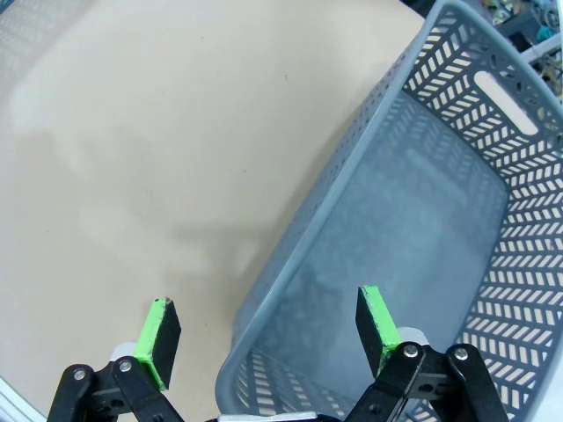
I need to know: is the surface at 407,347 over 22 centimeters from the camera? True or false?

false

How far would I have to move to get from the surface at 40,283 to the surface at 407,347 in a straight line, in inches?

10.7 inches

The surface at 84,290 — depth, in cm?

22.0 centimeters

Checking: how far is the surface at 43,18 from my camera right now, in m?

0.232 meters

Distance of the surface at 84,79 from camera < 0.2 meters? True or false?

false

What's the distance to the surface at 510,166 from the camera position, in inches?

11.1 inches

